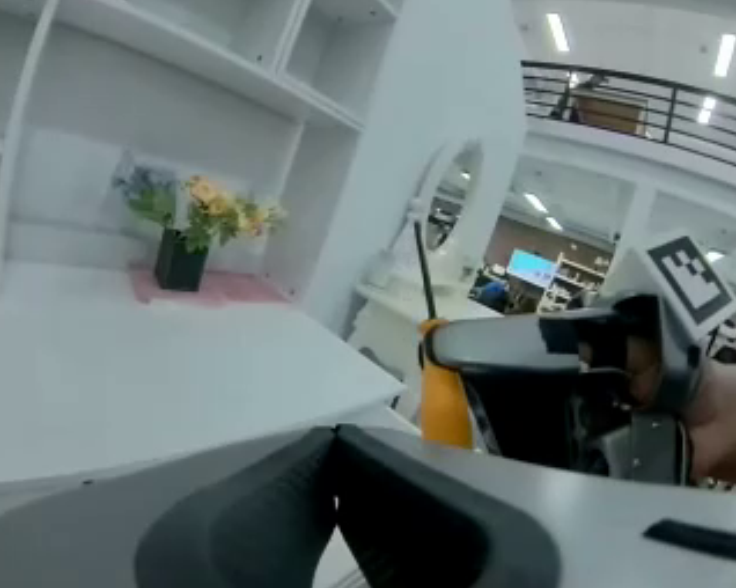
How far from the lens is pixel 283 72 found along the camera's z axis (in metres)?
0.611

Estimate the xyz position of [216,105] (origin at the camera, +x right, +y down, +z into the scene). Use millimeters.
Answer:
(-377, -475, 754)

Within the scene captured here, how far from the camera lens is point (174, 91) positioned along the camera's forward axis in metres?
0.665

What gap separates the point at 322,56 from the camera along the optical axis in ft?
2.954

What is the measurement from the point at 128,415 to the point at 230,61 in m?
0.610

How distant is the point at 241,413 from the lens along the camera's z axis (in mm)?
470

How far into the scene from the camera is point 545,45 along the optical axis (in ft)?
13.950

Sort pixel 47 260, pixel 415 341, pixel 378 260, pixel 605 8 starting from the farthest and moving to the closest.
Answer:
1. pixel 605 8
2. pixel 378 260
3. pixel 415 341
4. pixel 47 260

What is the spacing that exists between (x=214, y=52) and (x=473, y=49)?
1.471m

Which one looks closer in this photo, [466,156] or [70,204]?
[70,204]

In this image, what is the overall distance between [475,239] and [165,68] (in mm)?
1983

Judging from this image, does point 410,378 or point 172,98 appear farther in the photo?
point 410,378

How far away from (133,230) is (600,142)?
15.591ft

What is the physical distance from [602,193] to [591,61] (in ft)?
6.570

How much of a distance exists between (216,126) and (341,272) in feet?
2.458

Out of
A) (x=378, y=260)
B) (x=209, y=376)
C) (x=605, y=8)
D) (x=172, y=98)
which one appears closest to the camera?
(x=209, y=376)

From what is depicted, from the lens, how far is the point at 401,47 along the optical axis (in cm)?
110.6

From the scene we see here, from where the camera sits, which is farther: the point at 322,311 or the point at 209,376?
the point at 322,311

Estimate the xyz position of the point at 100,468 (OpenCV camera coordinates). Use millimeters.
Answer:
(-268, 187, 283)

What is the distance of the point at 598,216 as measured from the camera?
4944 millimetres

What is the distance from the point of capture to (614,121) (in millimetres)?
3735

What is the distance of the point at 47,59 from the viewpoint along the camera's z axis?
0.434 metres

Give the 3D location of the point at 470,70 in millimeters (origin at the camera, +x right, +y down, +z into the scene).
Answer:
(532, -1097, 1516)
